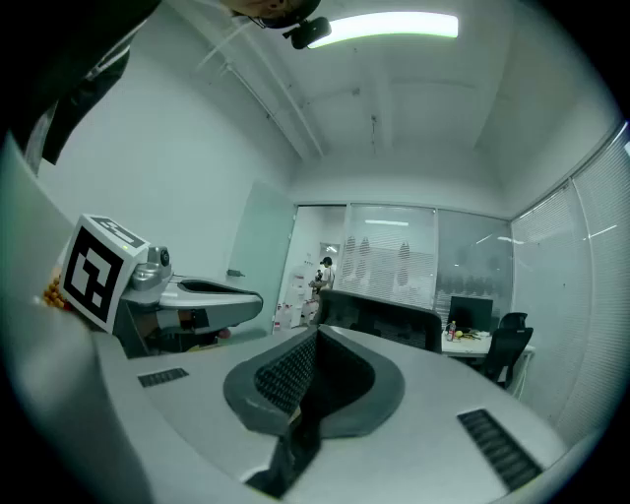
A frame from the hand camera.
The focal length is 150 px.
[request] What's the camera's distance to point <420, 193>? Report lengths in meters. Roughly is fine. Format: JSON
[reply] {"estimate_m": 1.8}
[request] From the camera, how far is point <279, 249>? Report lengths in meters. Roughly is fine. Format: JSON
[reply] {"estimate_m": 2.3}
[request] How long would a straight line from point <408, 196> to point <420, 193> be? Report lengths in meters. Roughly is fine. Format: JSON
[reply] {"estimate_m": 0.2}
